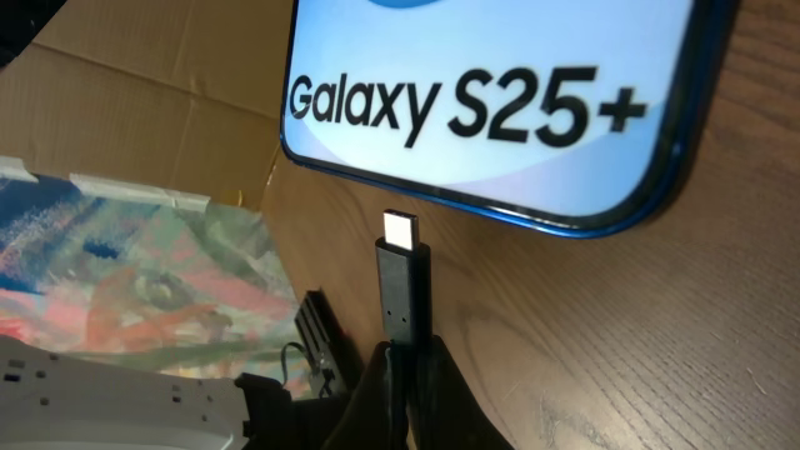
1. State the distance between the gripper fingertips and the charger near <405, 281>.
0.023 meters.
